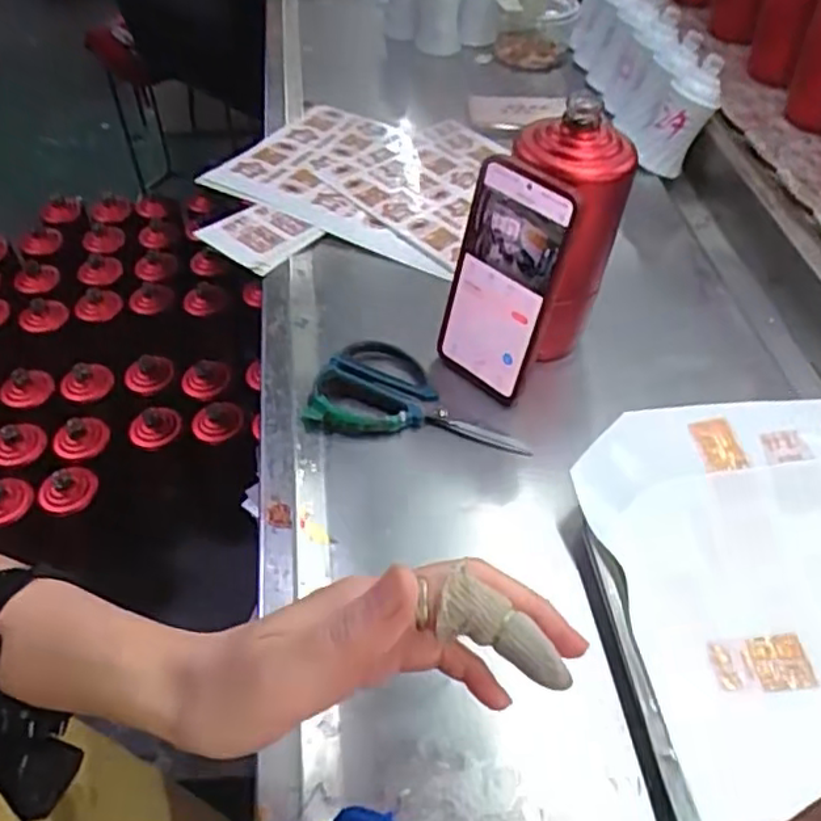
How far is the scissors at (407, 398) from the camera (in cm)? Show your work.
Edges: (302, 420), (528, 447)
Actual size across the line of sight ~ 17.0 cm
Apparent size = sqrt((528 - 302)**2 + (447 - 420)**2) = 228 px
Focal length ~ 770 px
Depth = focal length * actual size / apparent size = 770 * 17.0 / 228 = 57.4 cm
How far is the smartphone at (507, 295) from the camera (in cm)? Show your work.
Edges: (535, 171), (471, 383)
Actual size across the line of sight ~ 15.8 cm
Apparent size = sqrt((535 - 471)**2 + (383 - 171)**2) = 221 px
Depth = focal length * actual size / apparent size = 770 * 15.8 / 221 = 55.0 cm
